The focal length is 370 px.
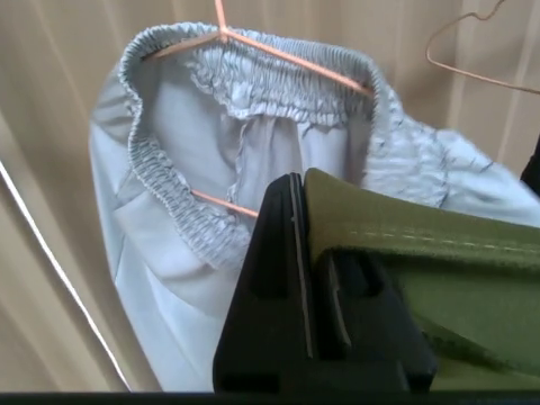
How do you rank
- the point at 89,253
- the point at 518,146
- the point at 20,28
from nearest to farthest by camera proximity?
the point at 20,28 → the point at 89,253 → the point at 518,146

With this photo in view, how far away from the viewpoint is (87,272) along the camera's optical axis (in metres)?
0.55

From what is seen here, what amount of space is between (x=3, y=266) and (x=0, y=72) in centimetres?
25.8

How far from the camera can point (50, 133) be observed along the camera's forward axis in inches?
17.17

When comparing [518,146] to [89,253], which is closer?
[89,253]

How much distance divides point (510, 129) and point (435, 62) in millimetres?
286

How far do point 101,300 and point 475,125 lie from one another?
736mm

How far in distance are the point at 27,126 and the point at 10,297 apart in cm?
26.1

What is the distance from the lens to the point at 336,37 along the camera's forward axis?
1.695 feet

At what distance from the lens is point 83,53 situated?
1.337 ft

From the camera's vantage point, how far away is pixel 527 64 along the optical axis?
0.67 metres

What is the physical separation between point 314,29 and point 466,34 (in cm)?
26.2

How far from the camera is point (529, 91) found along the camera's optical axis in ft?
2.26

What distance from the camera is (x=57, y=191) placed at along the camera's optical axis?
0.47m

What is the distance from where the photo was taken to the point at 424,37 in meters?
0.55

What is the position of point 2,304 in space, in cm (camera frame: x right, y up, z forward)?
(-38.5, -14.7, 52.0)

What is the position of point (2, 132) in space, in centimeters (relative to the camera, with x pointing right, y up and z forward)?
(-30.9, 8.1, 41.7)

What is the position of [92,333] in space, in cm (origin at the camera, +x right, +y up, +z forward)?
(-29.5, -21.8, 60.3)

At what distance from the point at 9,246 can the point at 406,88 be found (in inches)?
25.04

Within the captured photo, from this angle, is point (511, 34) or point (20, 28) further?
point (511, 34)

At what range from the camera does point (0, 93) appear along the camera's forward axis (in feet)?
1.31

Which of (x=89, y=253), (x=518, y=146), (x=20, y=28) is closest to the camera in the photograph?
(x=20, y=28)
